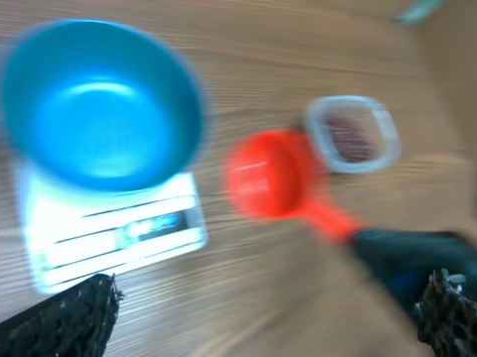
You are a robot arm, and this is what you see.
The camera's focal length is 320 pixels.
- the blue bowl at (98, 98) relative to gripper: 183mm left, 1mm up, 264mm forward
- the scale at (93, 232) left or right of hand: left
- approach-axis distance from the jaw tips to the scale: 184mm
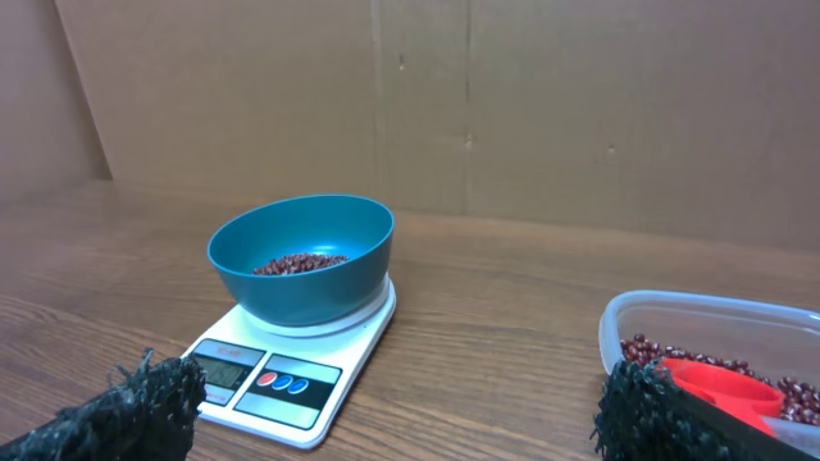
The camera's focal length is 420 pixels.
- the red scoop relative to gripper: 199mm right, 124mm down, 117mm forward
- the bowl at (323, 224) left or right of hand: left
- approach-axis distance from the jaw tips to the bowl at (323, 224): 349mm
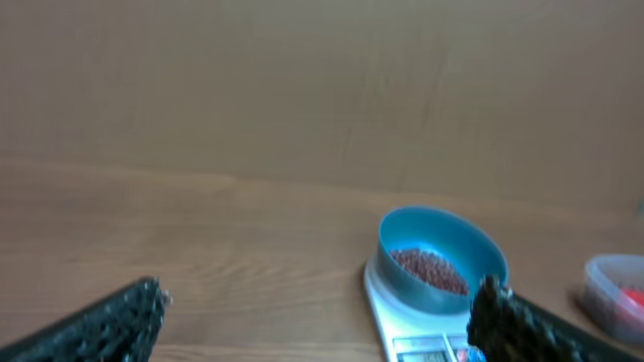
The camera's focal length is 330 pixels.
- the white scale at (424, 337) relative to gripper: 124mm right, 274mm down, 204mm forward
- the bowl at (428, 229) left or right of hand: right
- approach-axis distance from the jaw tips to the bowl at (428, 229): 344mm
